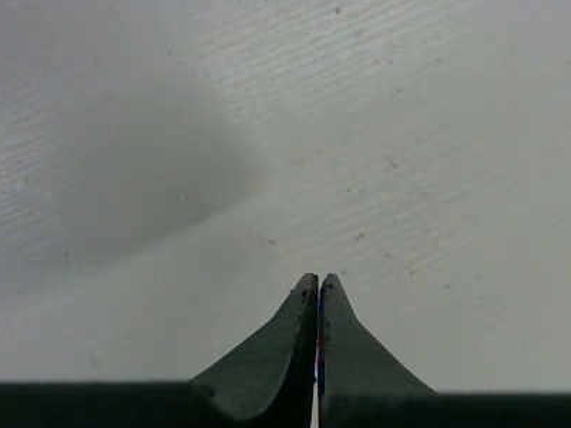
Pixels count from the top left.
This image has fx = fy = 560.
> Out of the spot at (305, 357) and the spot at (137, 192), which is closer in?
the spot at (305, 357)
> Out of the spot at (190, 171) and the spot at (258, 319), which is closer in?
the spot at (190, 171)
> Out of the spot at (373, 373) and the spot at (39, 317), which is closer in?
the spot at (373, 373)
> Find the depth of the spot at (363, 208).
around 197 millimetres
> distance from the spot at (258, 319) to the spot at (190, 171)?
around 65 millimetres
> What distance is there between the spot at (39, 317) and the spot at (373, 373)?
around 135 millimetres
